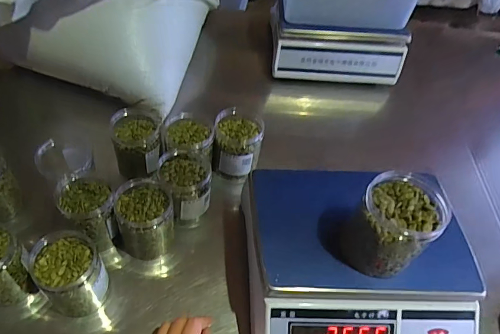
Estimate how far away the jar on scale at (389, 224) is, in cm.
42.4
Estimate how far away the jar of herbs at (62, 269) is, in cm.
50.6
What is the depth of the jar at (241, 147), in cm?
65.8
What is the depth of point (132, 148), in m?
0.61
